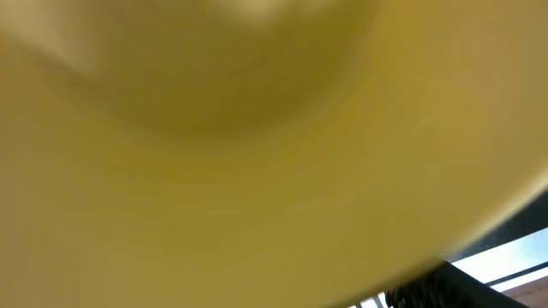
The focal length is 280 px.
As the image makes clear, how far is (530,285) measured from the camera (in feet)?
0.389

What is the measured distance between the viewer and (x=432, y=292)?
0.069 meters

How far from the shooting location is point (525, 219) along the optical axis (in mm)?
94

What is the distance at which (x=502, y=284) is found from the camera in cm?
10.2

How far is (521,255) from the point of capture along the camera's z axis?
9.8 centimetres

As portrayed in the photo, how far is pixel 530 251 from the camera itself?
3.86 inches

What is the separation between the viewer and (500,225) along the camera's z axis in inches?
3.72

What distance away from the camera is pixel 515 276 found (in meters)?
0.101

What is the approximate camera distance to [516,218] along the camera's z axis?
9.4 centimetres
